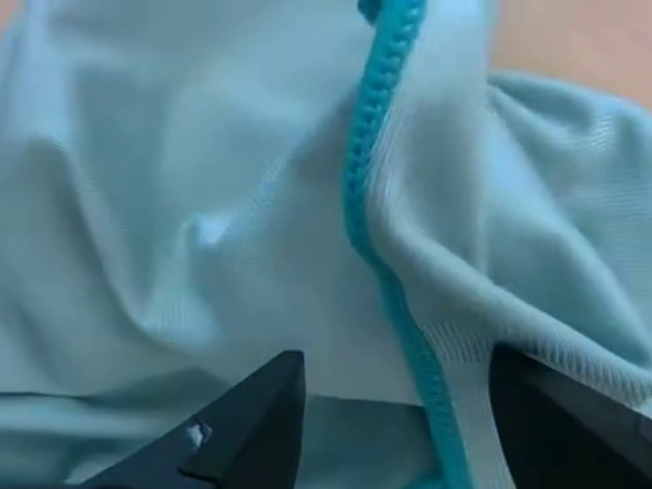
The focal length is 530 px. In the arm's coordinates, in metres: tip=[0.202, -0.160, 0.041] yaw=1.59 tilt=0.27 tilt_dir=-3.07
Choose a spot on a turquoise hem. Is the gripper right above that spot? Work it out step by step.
Turquoise hem: pixel (389, 258)
Spot straight below the gripper: (411, 380)
Gap right in the picture ≈ -0.005 m
Gap up in the picture ≈ 0.026 m
Picture right, in the arm's axes = (cos(yaw), sin(yaw)) = (cos(1.59), sin(1.59)) = (-0.019, 1.000)
Picture up, in the arm's axes = (-sin(yaw), cos(yaw)) = (-1.000, -0.019)
Move = gap right × picture right + gap up × picture up = -0.005 × (-0.019, 1.000) + 0.026 × (-1.000, -0.019) = (-0.026, -0.005) m
Target = tip + move = (0.202, -0.160) + (-0.026, -0.005) = (0.176, -0.165) m
Distance to move = √((-0.026)² + (-0.005)²) = 0.026 m
Lined up (within 0.02 m)? 0.026 ≥ 0.02, so no
